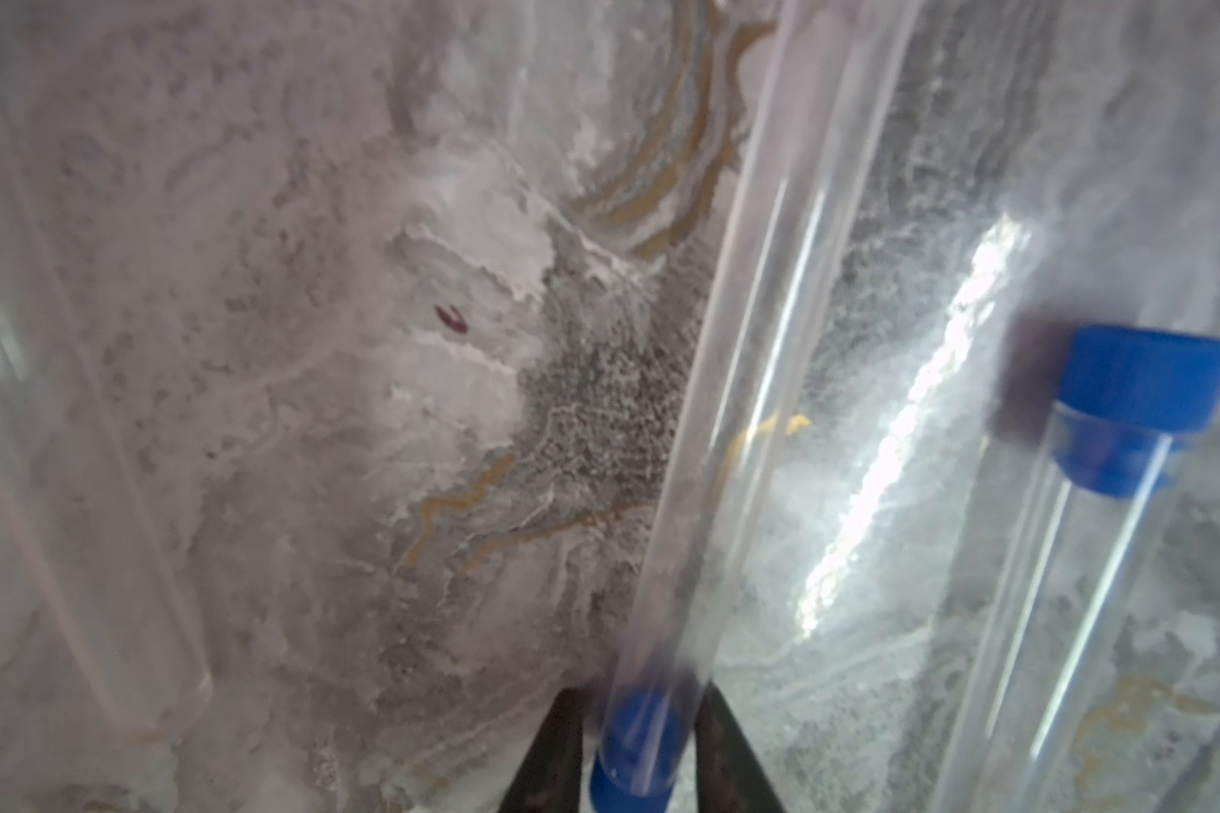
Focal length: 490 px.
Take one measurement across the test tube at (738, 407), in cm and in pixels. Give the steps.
Physical size ≈ 1.8 cm
Opposite edges: (686, 393), (798, 424)
Size in pixels = √((798 − 686)² + (424 − 393)²) = 116 px
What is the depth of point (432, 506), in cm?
8.3
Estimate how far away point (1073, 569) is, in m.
0.08
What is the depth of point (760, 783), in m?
0.07
